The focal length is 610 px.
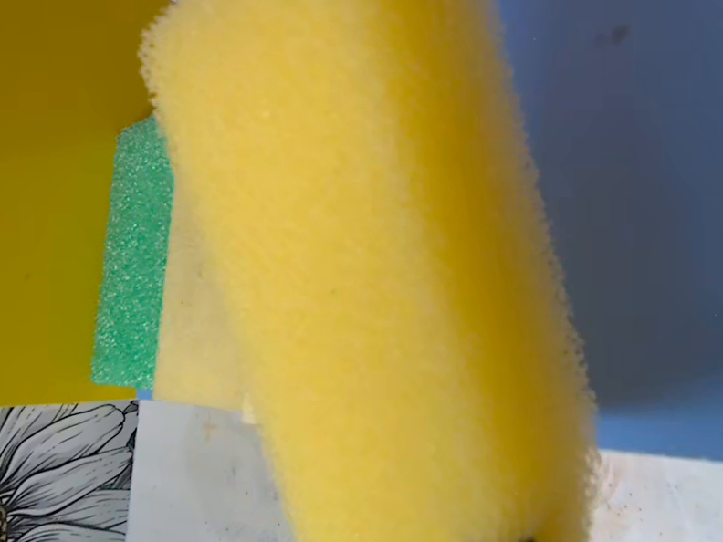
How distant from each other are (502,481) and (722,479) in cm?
20.9

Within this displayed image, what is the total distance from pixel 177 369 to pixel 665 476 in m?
0.208

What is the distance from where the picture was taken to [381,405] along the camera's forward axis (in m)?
0.098

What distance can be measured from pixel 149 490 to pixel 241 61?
24.89 inches

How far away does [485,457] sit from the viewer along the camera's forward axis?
8.6 centimetres

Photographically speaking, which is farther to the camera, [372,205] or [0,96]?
[0,96]

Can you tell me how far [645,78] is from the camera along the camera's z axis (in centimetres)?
13.1

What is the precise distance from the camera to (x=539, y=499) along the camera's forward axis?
86 mm

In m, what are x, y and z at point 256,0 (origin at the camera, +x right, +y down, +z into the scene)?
(-0.015, -0.039, 0.097)

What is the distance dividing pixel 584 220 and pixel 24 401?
26.7 cm

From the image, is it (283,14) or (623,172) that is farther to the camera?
(623,172)

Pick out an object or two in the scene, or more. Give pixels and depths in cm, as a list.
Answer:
- bright yellow sponge [360, 231]: 9.3 cm

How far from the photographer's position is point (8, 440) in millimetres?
694

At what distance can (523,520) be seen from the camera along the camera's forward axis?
0.279 feet

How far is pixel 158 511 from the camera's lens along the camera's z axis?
64.8 cm

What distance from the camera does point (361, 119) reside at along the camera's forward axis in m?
0.087

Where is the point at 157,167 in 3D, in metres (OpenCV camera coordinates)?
(-0.086, -0.044, 0.295)
